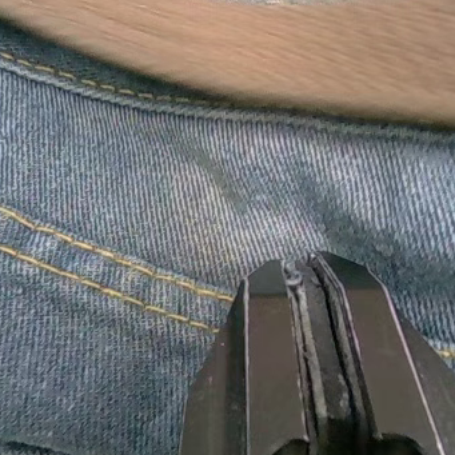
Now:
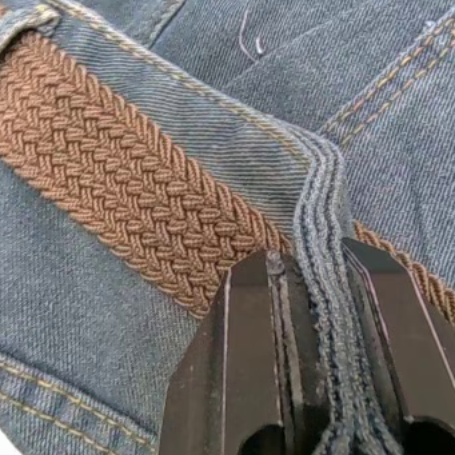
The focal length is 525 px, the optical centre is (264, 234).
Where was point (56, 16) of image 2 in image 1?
out of view
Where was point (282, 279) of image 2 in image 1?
on the gripper
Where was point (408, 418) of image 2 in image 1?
on the gripper
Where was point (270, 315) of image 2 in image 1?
on the gripper
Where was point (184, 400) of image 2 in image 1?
on the gripper
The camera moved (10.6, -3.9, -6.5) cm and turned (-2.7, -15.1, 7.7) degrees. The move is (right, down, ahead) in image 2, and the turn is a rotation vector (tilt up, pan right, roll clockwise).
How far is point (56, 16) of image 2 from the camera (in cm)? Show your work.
Match in image 1: out of view, so can't triangulate
Estimated depth ≈ 13.8 cm
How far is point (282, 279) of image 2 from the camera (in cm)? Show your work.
Match in image 1: it moves with the camera, so can't triangulate
Estimated depth ≈ 7.8 cm
